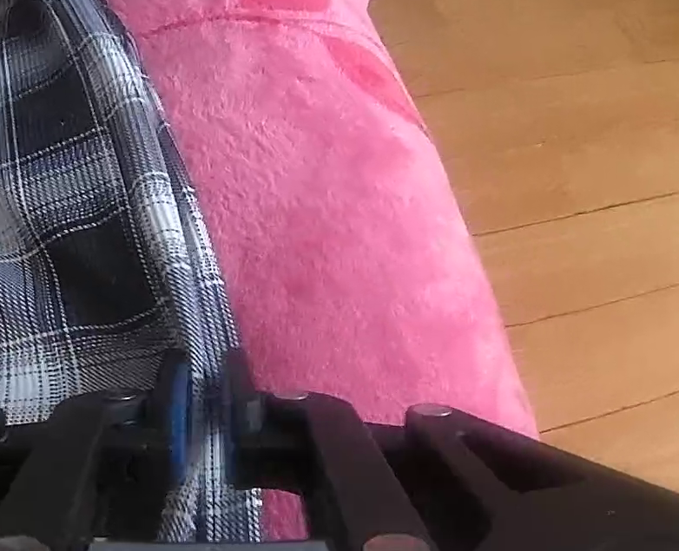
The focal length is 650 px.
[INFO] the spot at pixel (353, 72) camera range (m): 0.250
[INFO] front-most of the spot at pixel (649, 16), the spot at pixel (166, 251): spot at pixel (166, 251)
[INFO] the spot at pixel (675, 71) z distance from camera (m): 0.945
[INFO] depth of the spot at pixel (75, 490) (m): 0.068
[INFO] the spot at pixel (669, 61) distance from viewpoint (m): 0.957
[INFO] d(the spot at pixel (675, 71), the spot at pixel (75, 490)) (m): 1.120
